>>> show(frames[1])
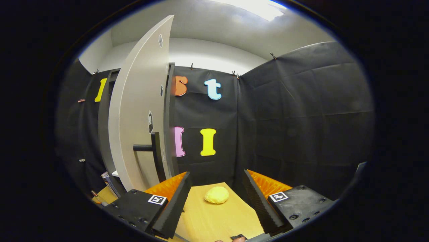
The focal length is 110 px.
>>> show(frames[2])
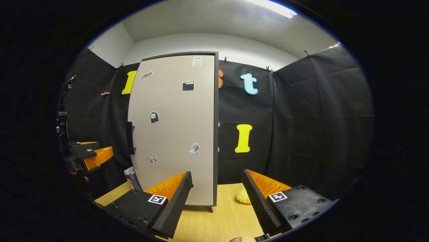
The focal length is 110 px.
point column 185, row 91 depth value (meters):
0.367
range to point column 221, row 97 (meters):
0.955
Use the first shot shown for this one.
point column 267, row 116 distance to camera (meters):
0.782
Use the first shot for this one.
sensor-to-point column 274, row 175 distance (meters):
0.635
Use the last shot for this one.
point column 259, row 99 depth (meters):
1.004
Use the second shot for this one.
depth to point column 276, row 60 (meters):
1.123
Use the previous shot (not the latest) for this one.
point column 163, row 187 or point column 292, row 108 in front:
point column 163, row 187
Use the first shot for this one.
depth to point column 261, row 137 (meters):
0.825
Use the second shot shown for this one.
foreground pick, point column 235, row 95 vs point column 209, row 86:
point column 209, row 86
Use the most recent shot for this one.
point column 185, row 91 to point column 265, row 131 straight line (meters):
0.923
